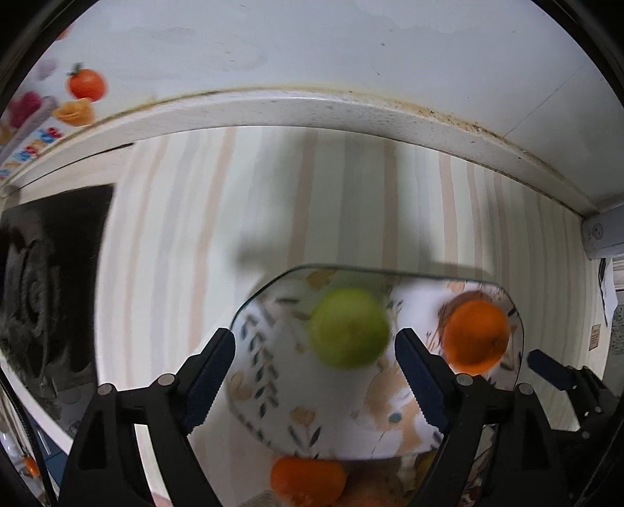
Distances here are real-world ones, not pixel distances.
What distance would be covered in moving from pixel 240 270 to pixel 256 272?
0.014 meters

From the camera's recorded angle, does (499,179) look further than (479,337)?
Yes

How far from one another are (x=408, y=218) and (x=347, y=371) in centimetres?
14.2

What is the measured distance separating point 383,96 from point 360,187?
90 mm

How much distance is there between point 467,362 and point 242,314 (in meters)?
0.171

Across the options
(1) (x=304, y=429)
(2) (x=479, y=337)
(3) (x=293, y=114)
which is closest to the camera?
(2) (x=479, y=337)

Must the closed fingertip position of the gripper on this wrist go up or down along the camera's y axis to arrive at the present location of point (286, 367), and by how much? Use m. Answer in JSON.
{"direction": "down", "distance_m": 0.046}

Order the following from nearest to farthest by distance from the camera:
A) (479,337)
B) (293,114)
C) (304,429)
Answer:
1. (479,337)
2. (304,429)
3. (293,114)

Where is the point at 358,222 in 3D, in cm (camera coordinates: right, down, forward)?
(3.9, -3.6, 20.0)

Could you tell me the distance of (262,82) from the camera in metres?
0.162

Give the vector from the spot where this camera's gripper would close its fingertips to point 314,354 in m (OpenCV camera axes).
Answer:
(0.001, 0.035, 0.049)

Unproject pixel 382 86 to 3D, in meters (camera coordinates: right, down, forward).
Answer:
(0.059, -0.153, 0.157)

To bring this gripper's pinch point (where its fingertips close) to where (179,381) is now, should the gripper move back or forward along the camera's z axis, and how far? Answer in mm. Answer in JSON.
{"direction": "back", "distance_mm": 61}

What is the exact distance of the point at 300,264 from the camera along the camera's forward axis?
0.640 ft

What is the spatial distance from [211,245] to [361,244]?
12.8 cm

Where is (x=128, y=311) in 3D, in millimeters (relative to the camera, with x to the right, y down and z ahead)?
(-187, 47, 185)

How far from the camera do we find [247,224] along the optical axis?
0.648 feet

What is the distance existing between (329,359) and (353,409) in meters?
0.081

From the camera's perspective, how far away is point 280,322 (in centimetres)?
17.8

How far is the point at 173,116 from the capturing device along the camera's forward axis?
179 millimetres

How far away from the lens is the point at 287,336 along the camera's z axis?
0.588ft

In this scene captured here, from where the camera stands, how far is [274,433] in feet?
0.510

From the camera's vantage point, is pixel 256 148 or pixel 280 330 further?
pixel 256 148

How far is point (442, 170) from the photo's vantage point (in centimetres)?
21.0

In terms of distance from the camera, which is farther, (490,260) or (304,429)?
(490,260)

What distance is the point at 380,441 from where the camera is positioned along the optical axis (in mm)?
160

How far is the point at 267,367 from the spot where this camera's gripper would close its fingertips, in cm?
7.3
